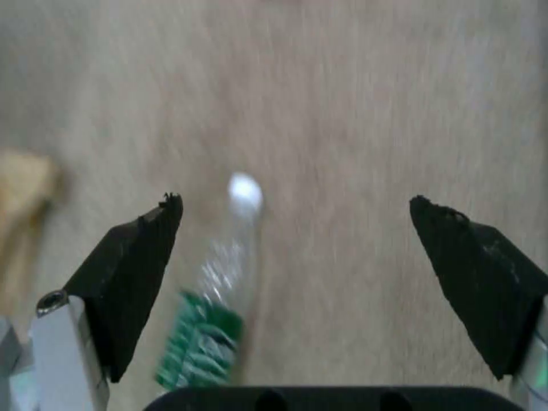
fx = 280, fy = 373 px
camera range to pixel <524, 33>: 32.3 cm
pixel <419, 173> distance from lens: 30.0 cm
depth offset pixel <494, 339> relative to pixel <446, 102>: -23.5 cm
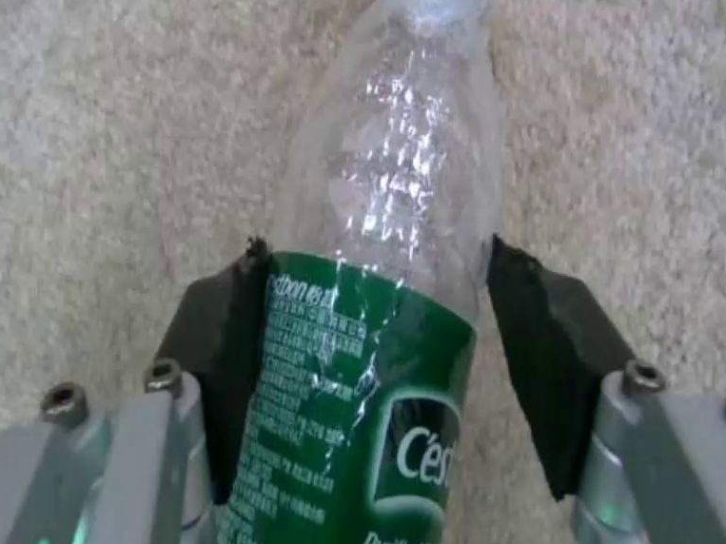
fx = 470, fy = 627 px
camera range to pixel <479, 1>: 13.9 cm
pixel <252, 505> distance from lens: 10.1 cm
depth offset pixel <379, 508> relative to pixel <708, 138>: -7.7 cm
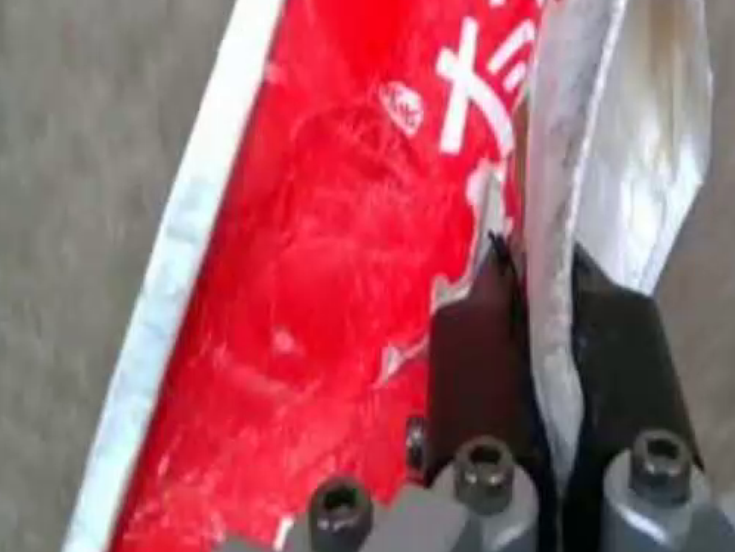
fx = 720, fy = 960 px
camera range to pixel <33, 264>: 19.8 cm
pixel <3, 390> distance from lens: 19.2 cm
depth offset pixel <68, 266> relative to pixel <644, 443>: 10.7 cm
